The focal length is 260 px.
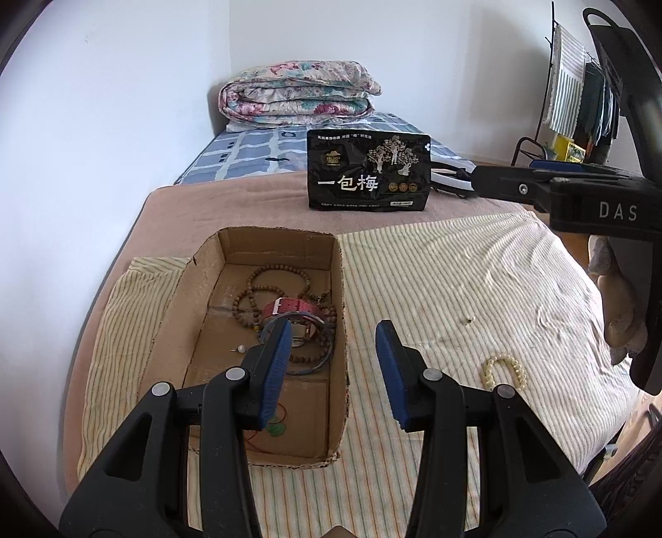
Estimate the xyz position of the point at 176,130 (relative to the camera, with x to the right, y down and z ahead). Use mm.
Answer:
(-484, -408, 608)

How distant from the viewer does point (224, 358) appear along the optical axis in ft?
0.80

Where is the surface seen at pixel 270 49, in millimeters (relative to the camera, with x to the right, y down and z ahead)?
(-360, -1239, 1077)

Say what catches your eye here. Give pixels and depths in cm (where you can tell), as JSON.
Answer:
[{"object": "cardboard box", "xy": [199, 290], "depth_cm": 27.7}, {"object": "striped sheet", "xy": [435, 282], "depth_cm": 34.3}, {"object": "red watch strap", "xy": [290, 306], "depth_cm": 23.6}, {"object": "pale bead bracelet", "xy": [505, 368]}, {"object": "small green pendant", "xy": [275, 429], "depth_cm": 19.3}]

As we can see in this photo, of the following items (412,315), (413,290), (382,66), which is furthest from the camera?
(382,66)

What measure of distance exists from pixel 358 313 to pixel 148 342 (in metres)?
0.27

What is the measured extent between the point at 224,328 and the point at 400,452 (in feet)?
0.76

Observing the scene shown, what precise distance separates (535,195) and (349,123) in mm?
1186

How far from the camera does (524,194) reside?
0.10 m

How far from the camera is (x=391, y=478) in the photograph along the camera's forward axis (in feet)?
0.54

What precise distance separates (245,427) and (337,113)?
4.018 feet

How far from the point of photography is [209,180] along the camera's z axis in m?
0.60

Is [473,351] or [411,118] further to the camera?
[411,118]

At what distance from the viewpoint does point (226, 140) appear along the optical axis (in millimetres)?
916

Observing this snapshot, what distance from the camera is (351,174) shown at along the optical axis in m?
0.44

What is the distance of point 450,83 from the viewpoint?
1.33 m

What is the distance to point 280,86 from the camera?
2.962 ft

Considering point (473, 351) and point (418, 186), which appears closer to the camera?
point (473, 351)
